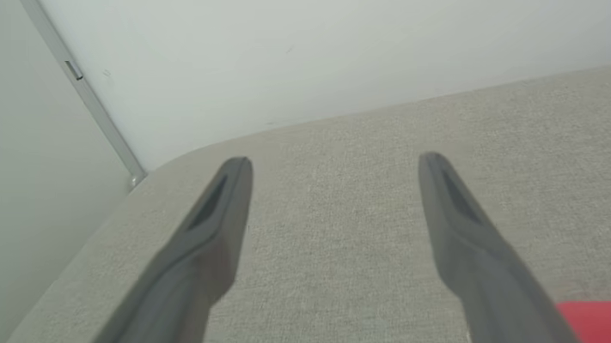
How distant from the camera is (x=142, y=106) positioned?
769 mm

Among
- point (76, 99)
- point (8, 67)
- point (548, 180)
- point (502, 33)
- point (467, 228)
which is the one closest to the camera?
point (467, 228)

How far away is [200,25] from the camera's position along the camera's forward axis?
65.0 cm

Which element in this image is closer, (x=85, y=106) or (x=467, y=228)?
(x=467, y=228)

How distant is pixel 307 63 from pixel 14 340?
0.48 meters

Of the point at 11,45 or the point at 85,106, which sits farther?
the point at 85,106

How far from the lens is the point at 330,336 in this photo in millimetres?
247

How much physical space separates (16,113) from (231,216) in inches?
26.45

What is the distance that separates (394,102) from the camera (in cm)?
65.5

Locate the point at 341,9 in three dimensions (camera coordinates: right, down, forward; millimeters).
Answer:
(52, -233, 589)

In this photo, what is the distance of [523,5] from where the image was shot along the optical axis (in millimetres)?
526

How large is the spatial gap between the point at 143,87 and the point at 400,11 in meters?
0.45

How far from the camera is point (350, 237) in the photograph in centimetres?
30.5

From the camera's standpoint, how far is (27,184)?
638 mm

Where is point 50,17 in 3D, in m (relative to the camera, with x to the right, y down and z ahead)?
(-0.404, -0.246, 0.693)

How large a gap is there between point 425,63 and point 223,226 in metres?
0.58

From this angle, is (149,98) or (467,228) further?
(149,98)

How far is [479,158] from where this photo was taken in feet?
1.07

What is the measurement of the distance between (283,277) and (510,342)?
244 mm

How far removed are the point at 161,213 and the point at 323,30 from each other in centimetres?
34.6

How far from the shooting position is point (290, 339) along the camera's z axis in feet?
0.84

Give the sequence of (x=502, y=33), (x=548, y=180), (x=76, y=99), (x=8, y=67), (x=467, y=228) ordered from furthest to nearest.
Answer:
1. (x=76, y=99)
2. (x=8, y=67)
3. (x=502, y=33)
4. (x=548, y=180)
5. (x=467, y=228)

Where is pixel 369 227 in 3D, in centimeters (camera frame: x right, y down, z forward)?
(4.7, 4.0, 30.5)
